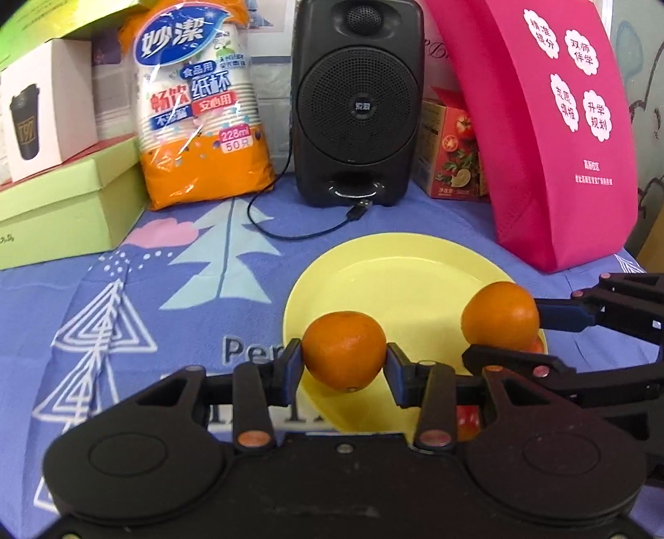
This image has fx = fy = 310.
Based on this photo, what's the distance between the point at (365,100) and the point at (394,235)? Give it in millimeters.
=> It comes to 130 millimeters.
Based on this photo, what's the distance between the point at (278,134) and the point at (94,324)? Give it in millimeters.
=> It comes to 315 millimeters.
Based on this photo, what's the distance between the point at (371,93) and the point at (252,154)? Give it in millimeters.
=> It comes to 139 millimeters.
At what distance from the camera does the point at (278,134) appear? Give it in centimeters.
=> It's roughly 37.5 centimeters from the lens.
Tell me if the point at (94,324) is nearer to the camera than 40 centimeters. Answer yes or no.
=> Yes.
